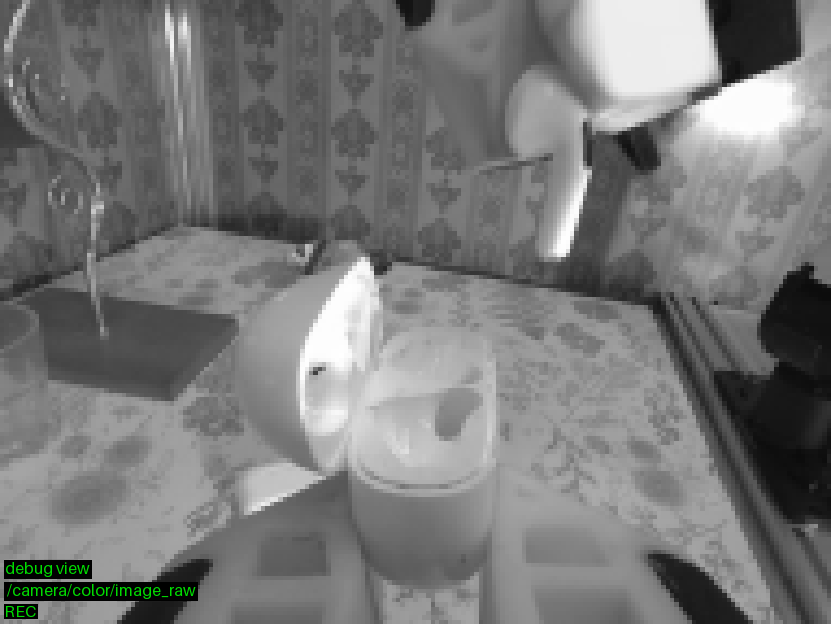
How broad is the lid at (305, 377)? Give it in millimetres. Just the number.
21
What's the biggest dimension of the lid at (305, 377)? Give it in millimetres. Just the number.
31
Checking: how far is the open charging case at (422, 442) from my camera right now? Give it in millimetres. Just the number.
70
